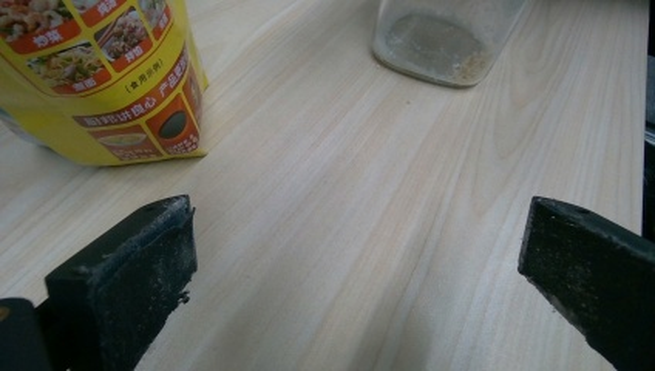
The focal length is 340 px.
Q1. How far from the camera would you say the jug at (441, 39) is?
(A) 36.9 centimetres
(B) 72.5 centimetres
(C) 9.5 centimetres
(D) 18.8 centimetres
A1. (D)

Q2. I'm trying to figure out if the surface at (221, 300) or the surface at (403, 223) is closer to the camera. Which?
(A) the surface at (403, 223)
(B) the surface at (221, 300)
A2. (B)

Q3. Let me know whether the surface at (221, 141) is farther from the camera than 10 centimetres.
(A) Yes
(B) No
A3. (A)

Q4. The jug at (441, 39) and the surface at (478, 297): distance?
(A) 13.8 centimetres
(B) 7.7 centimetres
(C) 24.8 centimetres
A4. (A)

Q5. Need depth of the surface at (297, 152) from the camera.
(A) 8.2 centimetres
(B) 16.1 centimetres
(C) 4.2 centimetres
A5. (B)

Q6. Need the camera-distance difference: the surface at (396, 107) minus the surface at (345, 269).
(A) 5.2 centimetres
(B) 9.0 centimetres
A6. (A)

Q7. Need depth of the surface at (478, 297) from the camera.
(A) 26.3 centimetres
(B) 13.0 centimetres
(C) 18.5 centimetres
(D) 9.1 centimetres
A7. (B)

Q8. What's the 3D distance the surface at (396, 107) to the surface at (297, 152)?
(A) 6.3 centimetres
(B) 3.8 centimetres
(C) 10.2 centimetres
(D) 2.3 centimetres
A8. (A)

